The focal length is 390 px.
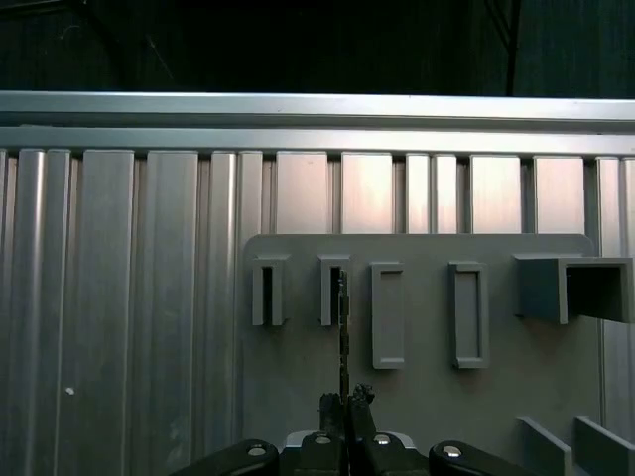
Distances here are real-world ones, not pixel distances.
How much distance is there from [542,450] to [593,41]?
1314mm

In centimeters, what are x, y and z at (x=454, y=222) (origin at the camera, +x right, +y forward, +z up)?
(8.4, 23.9, 1.3)

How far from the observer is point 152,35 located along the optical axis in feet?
3.612

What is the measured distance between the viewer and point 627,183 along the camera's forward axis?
9.51 inches

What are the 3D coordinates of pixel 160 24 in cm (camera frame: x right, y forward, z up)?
(-44.2, 110.2, 62.1)

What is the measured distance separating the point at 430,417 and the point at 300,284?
0.357ft

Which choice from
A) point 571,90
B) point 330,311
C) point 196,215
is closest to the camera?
point 330,311

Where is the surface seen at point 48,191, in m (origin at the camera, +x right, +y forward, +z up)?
(-0.165, 0.239, 0.032)

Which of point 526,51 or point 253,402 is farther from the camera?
point 526,51

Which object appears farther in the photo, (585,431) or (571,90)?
(571,90)

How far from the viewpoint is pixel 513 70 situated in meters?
0.987

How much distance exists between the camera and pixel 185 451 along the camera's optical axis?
232 millimetres

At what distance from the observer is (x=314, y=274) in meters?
0.231

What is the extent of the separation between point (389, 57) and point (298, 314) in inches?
41.34

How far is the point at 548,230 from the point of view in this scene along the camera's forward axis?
0.239 metres

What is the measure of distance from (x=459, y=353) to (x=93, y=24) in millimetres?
1215

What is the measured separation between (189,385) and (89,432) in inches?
2.59

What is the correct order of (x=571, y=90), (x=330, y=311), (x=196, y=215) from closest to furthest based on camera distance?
(x=330, y=311) < (x=196, y=215) < (x=571, y=90)

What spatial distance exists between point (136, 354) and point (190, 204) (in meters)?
0.095

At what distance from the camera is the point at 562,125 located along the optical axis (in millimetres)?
245

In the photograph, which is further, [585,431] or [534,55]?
[534,55]

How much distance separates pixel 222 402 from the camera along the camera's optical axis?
232 mm

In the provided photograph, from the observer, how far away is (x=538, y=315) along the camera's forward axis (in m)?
0.212
